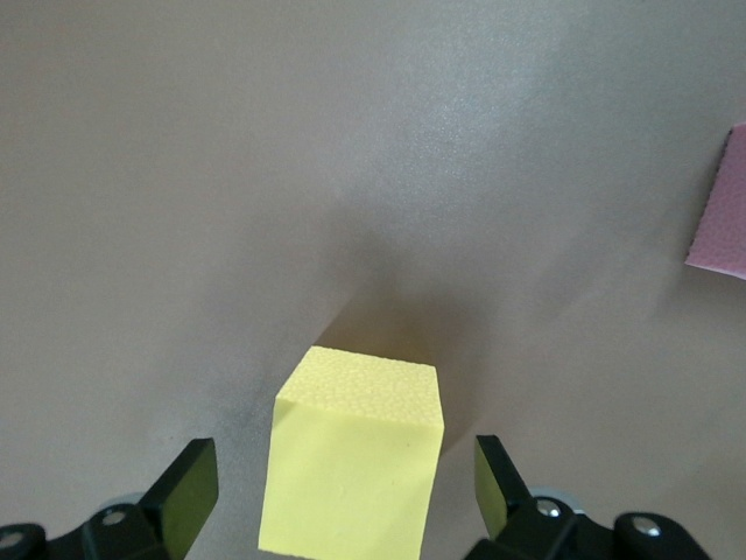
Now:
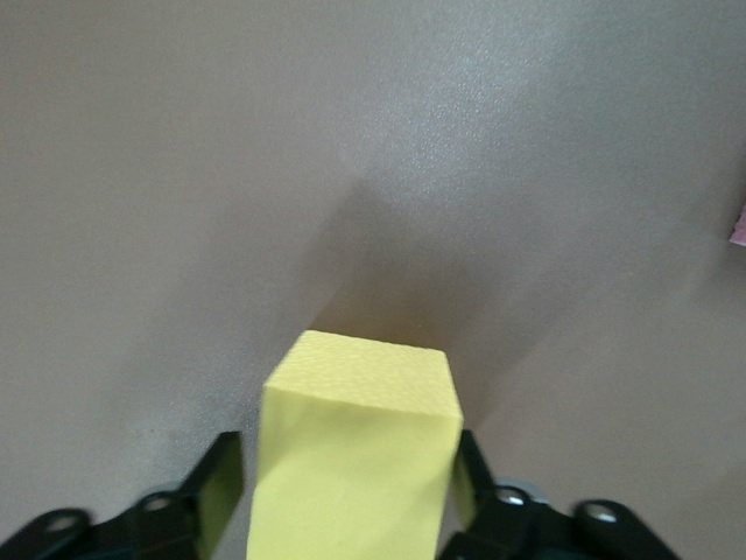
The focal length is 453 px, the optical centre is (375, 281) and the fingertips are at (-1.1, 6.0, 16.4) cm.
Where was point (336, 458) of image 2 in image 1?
[333, 460]
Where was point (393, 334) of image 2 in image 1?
[390, 350]
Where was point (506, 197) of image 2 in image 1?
[483, 227]
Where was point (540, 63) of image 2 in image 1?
[510, 109]
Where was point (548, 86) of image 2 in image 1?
[517, 129]
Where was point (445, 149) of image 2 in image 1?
[428, 186]
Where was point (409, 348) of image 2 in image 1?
[404, 363]
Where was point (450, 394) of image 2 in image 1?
[436, 406]
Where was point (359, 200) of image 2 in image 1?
[352, 231]
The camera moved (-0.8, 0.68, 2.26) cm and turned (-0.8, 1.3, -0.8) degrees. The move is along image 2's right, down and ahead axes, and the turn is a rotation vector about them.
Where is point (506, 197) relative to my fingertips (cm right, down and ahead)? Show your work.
Match in image 1: (483, 227)
Lens distortion: small
With the camera's turn undone = (483, 227) rotated by (0.8, -1.3, 0.8) degrees = (473, 222)
Disparity in x = 473 − 506 = -33 px
Pixels from centre = 473 − 375 = 98 px
Depth = (focal length × move right − pixels from centre × move ahead) / disparity = (453 × (-0.8) − 98 × 2.26) / (-33) = (-362.4 − 221.48) / (-33) = -583.88 / (-33) = 17.7 cm
Right of the camera = (x − centre x) × depth / focal length = (506 − 375) × 17.7 / 453 = 5.1 cm
Down from the camera = (y − centre y) × depth / focal length = (197 − 281) × 17.7 / 453 = -3.3 cm
From the fingertips = (right, down, depth) − fingertips = (5.1, -3.3, 17.7) − (-1.1, 6.0, 16.4) = (6.2, -9.3, 1.3) cm
Between the fingers? no
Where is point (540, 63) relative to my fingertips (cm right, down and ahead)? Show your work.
Match in image 1: (510, 109)
Lens distortion: small
With the camera's turn undone = (510, 109) rotated by (0.8, -1.3, 0.8) degrees = (502, 105)
Disparity in y = 105 − 63 = 42 px
Pixels from centre = 105 − 281 = -176 px
Depth = (focal length × move down − pixels from centre × move ahead) / disparity = (453 × 0.68 − (-176) × 2.26) / 42 = (308.04 − (-397.76)) / 42 = 705.8 / 42 = 16.8 cm
Right of the camera = (x − centre x) × depth / focal length = (540 − 375) × 16.8 / 453 = 6.1 cm
Down from the camera = (y − centre y) × depth / focal length = (63 − 281) × 16.8 / 453 = -8.1 cm
From the fingertips = (right, down, depth) − fingertips = (6.1, -8.1, 16.8) − (-1.1, 6.0, 16.4) = (7.2, -14.1, 0.4) cm
Between the fingers? no
